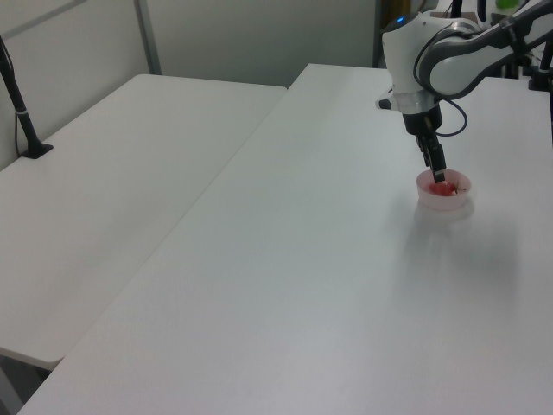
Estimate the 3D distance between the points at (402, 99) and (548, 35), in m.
0.285
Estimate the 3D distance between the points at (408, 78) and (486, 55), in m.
0.172
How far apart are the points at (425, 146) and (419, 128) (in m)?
0.052
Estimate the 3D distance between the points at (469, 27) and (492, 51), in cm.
11.3
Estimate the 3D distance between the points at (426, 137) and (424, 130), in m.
0.018
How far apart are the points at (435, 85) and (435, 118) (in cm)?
16.8
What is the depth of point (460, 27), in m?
0.938
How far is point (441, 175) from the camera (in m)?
1.118
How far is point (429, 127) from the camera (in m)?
1.066
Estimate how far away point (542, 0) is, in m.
0.809
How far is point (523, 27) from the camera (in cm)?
82.4
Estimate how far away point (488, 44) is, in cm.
85.0
